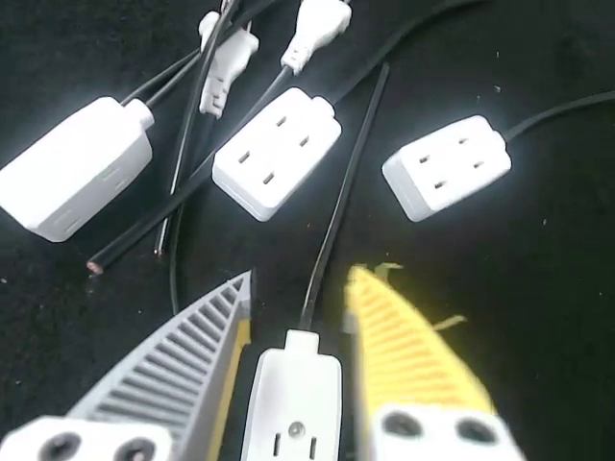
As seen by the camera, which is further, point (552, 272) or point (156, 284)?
point (552, 272)

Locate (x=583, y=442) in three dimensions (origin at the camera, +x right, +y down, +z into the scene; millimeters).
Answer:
(116, 87, 176)

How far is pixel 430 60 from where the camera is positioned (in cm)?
21.7

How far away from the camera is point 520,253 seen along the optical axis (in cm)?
19.5

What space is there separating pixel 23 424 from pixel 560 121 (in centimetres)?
26.4

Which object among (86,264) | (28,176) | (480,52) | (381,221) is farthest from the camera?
(480,52)

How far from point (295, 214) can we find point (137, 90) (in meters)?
0.081

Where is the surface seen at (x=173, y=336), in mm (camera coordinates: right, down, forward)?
(-28, 25, 100)

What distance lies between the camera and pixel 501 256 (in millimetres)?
193

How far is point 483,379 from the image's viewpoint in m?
0.176

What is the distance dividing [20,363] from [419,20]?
0.226m

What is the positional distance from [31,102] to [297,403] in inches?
5.91

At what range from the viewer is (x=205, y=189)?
175 millimetres

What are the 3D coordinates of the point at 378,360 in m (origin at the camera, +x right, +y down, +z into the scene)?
(0.018, 0.030, 0.097)

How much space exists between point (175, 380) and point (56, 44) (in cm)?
15.6

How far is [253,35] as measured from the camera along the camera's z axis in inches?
7.74

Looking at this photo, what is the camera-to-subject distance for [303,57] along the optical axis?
0.193 metres

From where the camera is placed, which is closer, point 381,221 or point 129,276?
point 129,276

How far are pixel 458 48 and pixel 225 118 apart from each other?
0.417 ft

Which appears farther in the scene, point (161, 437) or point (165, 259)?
point (165, 259)

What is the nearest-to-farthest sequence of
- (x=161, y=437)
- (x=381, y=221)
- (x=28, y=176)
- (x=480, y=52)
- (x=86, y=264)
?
(x=161, y=437) < (x=28, y=176) < (x=86, y=264) < (x=381, y=221) < (x=480, y=52)

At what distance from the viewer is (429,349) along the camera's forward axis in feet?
0.319

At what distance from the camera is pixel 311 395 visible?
0.471ft
